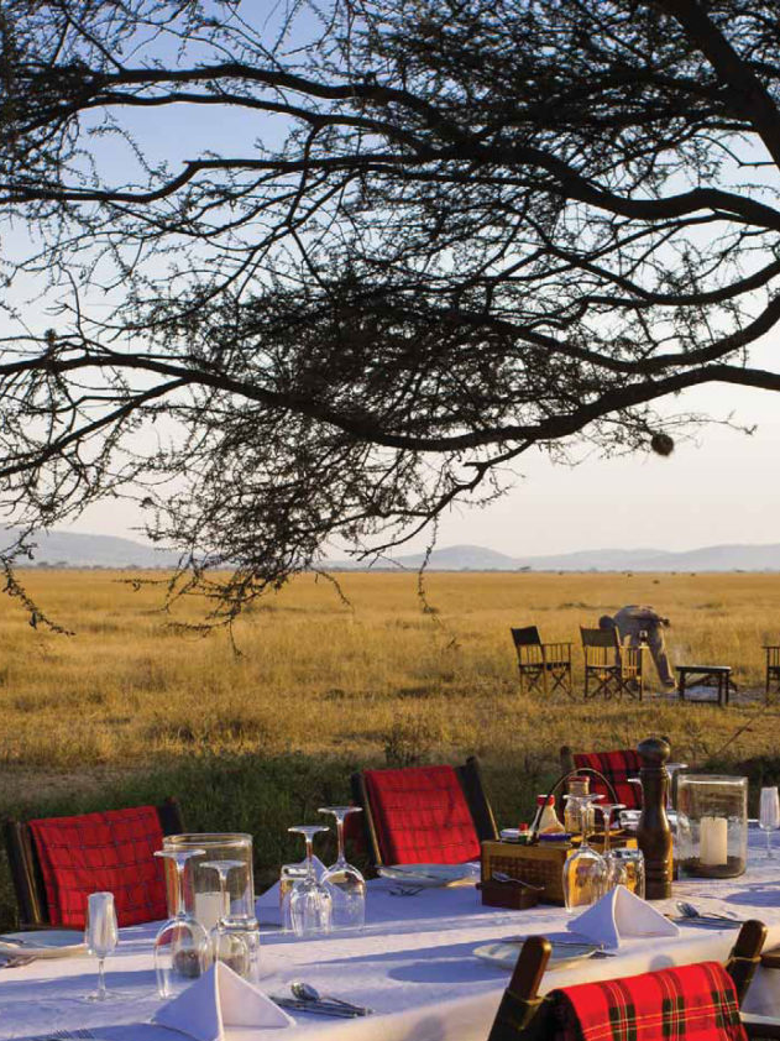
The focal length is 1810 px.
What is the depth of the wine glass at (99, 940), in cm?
367.0
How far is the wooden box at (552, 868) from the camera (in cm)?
471.9
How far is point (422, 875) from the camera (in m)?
5.145
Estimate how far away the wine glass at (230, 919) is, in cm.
358.0
